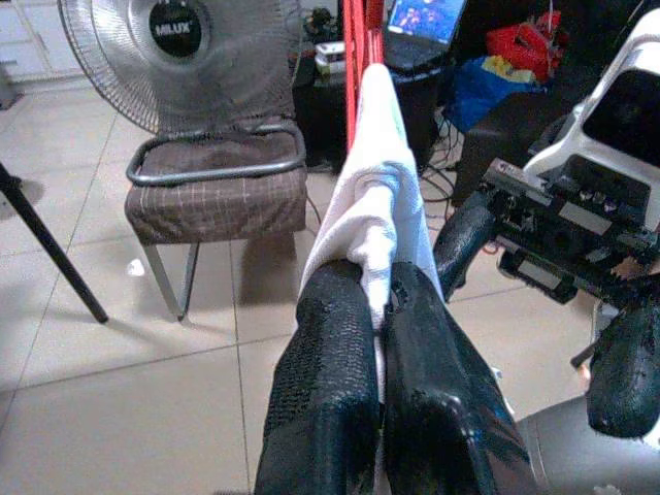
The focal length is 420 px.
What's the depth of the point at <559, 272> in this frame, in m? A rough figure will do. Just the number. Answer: 0.19
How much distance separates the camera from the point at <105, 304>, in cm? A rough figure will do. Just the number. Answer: 125
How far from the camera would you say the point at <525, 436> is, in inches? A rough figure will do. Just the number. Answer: 16
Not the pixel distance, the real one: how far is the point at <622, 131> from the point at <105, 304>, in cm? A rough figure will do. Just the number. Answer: 137
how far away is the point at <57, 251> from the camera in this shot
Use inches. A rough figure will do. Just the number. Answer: 40
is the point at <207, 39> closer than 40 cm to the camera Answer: no
